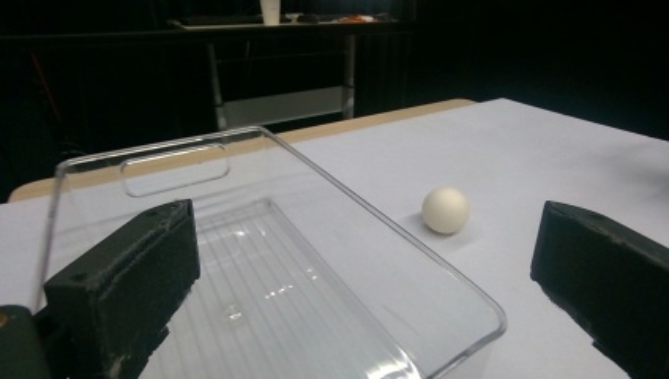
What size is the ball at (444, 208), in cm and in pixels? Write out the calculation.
True span ≈ 4.0 cm
Opposite edges: (444, 187), (444, 234)
Span in pixels = 234 - 187 = 47 px
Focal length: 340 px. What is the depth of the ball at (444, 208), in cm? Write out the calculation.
Distance = focal length × true span / span in pixels = 340 × 4.0 / 47 = 28.9 cm
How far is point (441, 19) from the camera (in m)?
1.194
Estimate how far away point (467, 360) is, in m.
0.117
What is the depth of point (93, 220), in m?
0.299
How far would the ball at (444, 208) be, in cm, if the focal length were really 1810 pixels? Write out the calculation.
Distance = focal length × true span / span in pixels = 1810 × 4.0 / 47 = 154.0 cm
